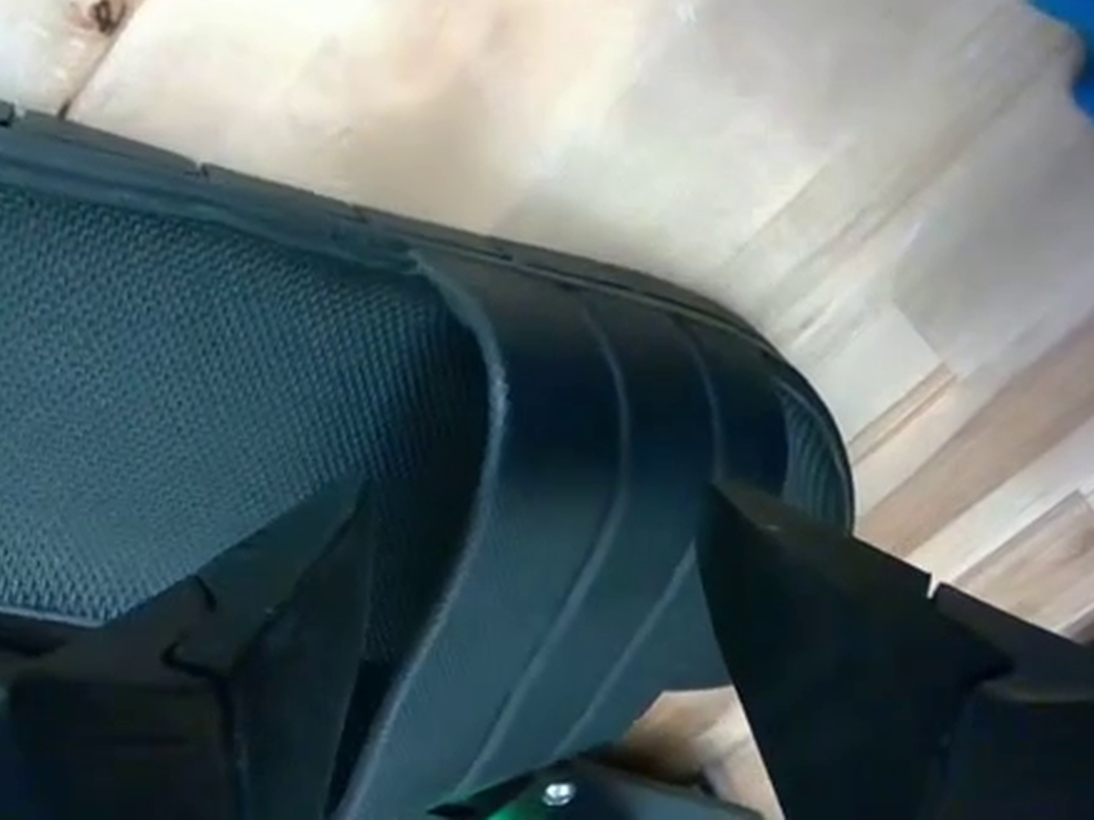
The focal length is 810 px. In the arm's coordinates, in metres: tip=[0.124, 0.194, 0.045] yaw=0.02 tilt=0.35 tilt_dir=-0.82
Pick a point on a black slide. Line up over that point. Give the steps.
Black slide: pixel (422, 444)
Going straight down, the gripper lands at: (553, 518)
Offset right in the image: about -0.012 m
Offset up in the image: about -0.012 m (measured parallel to the ground, though from here the point appears above the landing spot)
Image right, in the arm's axes = (cos(yaw), sin(yaw)) = (cos(0.02), sin(0.02)) = (1.000, 0.020)
Image up, in the arm's axes = (-sin(yaw), cos(yaw)) = (-0.020, 1.000)
Move = offset right * image right + offset up * image up = -0.012 * (1.000, 0.020) + (-0.012) * (-0.020, 1.000) = (-0.012, -0.012) m
Goal = tip + move = (0.124, 0.194) + (-0.012, -0.012) = (0.112, 0.182) m
Distance to move = sqrt((-0.012)^2 + (-0.012)^2) = 0.017 m
Lined up before moving (within 0.02 m)? 0.017 < 0.02, so yes
